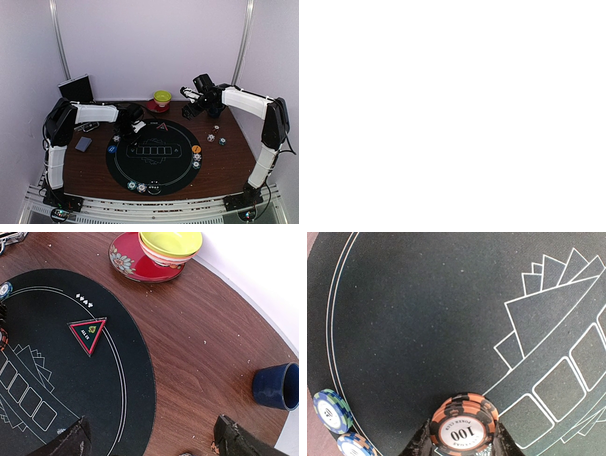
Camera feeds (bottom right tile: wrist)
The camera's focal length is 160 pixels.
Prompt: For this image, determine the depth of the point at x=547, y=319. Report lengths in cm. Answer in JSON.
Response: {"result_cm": 8}

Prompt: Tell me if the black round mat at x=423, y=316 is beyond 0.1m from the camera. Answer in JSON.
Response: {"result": false}

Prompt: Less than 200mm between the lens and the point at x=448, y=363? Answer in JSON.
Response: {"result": true}

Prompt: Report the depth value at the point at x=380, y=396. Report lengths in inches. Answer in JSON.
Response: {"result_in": 4}

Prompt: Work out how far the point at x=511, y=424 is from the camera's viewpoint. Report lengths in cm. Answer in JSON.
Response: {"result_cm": 10}

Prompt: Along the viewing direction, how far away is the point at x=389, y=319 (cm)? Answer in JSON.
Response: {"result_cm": 8}

